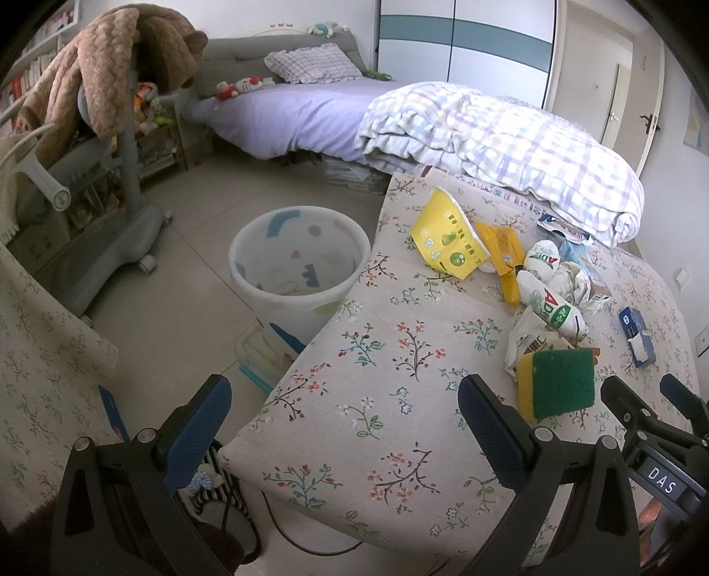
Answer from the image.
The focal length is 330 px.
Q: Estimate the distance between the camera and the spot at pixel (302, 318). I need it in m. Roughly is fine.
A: The camera is 0.31 m from the spot at pixel (302, 318).
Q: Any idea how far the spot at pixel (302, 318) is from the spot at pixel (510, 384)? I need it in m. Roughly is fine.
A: It's about 0.24 m.
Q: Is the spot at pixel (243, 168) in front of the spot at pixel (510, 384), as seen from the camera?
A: No.
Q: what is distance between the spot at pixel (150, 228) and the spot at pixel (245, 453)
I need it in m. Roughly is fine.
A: Looks like 0.91 m.
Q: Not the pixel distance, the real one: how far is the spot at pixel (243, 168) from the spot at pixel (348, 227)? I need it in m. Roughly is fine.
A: ~1.15 m
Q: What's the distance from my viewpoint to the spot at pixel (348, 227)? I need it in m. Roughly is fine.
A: About 0.39 m from the camera.
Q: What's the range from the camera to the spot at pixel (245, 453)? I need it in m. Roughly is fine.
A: Estimated at 0.18 m.
